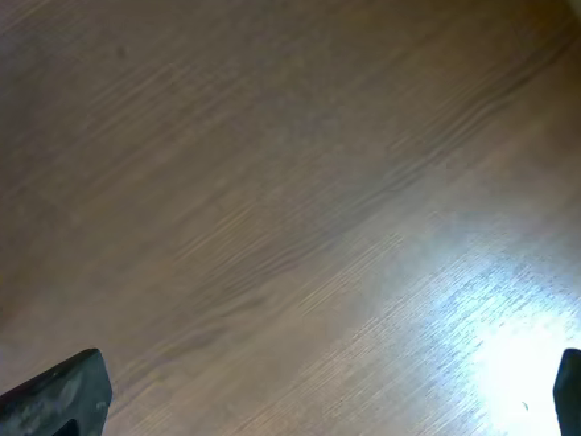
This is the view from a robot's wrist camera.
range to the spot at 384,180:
355 mm
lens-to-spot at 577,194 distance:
365 mm
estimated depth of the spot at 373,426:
363 mm
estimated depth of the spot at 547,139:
361 mm
